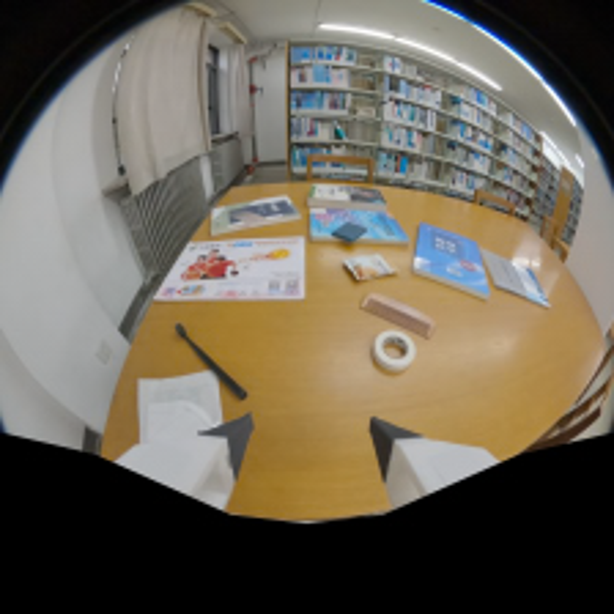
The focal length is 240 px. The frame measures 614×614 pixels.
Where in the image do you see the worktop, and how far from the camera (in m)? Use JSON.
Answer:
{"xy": [302, 371], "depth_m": 0.328}

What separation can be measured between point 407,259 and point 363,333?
263mm

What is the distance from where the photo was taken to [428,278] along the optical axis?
475 mm

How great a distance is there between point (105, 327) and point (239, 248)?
0.913 m

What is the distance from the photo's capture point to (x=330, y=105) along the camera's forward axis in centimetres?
165.9

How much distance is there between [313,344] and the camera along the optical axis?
362mm

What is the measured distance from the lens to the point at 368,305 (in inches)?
16.35

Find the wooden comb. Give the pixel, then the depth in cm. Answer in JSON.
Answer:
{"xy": [396, 316], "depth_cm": 39.6}

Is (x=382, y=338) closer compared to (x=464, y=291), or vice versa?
(x=382, y=338)

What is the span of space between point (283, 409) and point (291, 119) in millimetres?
2589

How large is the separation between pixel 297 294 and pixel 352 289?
0.105m

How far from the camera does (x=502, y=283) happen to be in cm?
46.7

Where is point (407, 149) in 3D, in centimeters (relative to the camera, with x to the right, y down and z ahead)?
(104.2, -166.5, 192.1)

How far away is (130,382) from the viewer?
11.70 inches

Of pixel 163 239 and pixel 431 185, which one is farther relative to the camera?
pixel 431 185

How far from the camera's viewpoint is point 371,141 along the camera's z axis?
198.3 centimetres

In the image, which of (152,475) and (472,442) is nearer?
(152,475)

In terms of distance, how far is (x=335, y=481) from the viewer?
0.222 m

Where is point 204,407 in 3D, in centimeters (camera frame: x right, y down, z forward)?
(-13.9, 13.3, 28.3)
